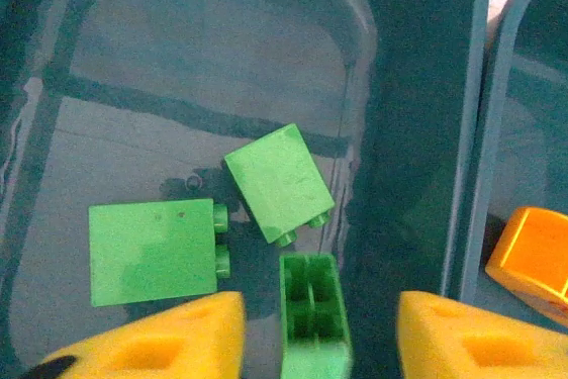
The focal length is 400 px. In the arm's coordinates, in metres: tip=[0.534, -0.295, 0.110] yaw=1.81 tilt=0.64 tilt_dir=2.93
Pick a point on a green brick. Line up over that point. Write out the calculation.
Green brick: pixel (275, 172)
Where the gripper would land: (262, 267)
Offset right in the image ~ 0.001 m
Offset up in the image ~ 0.039 m
Image right, in the arm's axes = (cos(yaw), sin(yaw)) = (cos(1.81), sin(1.81)) = (-0.237, 0.972)
Image up, in the arm's axes = (-sin(yaw), cos(yaw)) = (-0.972, -0.237)
Move = offset right * image right + offset up * image up = 0.001 * (-0.237, 0.972) + 0.039 * (-0.972, -0.237) = (-0.038, -0.008) m
Goal = tip + move = (0.534, -0.295) + (-0.038, -0.008) = (0.496, -0.303) m
Length of the move = sqrt((-0.038)**2 + (-0.008)**2) = 0.039 m
Already lined up (within 0.02 m)? 0.039 >= 0.02, so no
